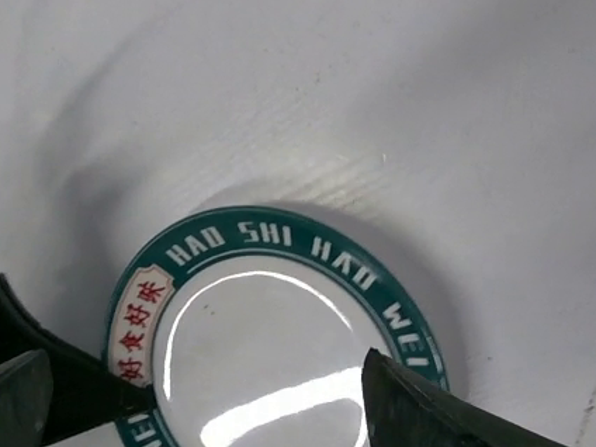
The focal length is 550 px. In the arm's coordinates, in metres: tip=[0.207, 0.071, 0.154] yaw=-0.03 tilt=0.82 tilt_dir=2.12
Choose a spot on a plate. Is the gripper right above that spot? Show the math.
Plate: at (250, 311)
Going straight down, the gripper lands at: (359, 285)
Error right in the image ≈ -0.063 m
Error up in the image ≈ -0.023 m
Image right, in the arm's axes = (cos(yaw), sin(yaw)) = (cos(-0.03), sin(-0.03)) = (1.000, -0.030)
Image up, in the arm's axes = (-sin(yaw), cos(yaw)) = (0.030, 1.000)
Move = error right × image right + error up × image up = -0.063 × (1.000, -0.030) + (-0.023) × (0.030, 1.000) = (-0.064, -0.021) m
New position = tip + move = (0.207, 0.071) + (-0.064, -0.021) = (0.143, 0.050) m
Length of the move = √((-0.064)² + (-0.021)²) = 0.067 m
Lined up (within 0.02 m)? 0.067 ≥ 0.02, so no
